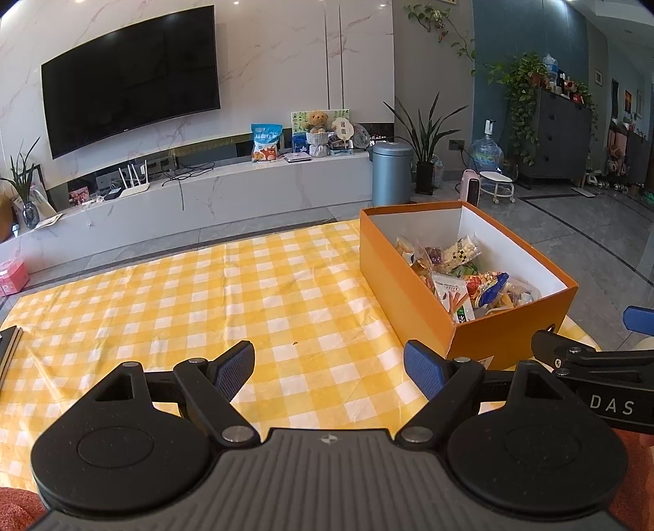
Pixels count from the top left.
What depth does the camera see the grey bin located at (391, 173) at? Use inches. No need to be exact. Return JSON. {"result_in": 66}
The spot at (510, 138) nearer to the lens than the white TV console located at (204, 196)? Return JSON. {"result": false}
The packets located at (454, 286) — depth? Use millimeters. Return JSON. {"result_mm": 378}
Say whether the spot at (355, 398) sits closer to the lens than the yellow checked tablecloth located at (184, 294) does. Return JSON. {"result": true}
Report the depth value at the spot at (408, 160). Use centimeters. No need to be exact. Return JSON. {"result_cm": 163}
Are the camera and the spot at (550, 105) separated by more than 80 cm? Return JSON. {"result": true}
